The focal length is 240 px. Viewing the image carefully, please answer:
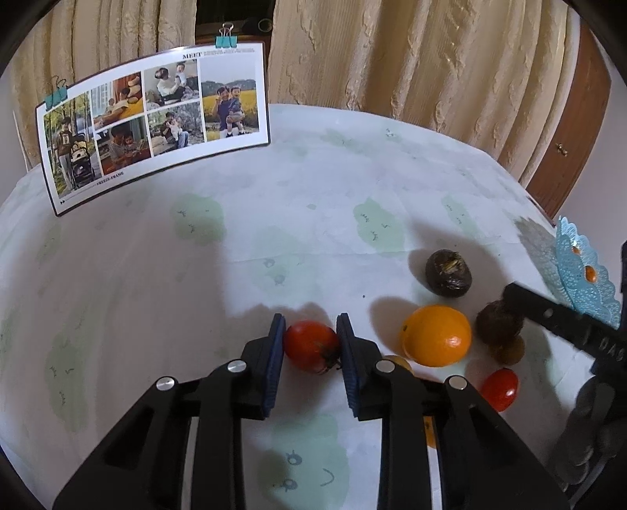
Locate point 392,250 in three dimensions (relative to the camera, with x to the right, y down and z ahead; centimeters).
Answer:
(6.6, -0.7, 18.9)

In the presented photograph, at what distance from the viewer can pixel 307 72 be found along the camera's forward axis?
1.553 feet

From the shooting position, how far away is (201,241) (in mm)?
167

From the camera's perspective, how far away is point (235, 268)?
0.16 metres

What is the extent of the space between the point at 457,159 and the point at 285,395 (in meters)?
0.48

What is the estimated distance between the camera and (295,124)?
0.33 meters

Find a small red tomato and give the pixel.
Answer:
(500, 388)

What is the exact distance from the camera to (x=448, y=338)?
0.11m

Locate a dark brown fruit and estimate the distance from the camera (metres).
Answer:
(449, 273), 0.154 metres

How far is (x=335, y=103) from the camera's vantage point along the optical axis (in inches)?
19.86

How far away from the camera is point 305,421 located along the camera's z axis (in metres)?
0.10

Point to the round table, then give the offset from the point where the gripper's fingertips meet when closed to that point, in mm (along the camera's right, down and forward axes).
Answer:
[314, 188], offset (3, -102, 98)

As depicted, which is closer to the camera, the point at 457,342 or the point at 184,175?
the point at 457,342

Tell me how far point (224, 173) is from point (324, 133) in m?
0.18

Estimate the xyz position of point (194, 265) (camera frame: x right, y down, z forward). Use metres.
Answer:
(-0.081, 0.005, 0.153)

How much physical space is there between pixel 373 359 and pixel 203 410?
0.06 m

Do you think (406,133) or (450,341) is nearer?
(450,341)

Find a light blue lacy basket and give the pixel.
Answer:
[584, 271]

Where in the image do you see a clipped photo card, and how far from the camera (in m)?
(153, 126), 0.193 m

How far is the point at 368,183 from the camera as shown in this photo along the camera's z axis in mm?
251

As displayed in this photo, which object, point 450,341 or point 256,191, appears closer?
point 450,341

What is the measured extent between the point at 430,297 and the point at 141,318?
0.657 ft
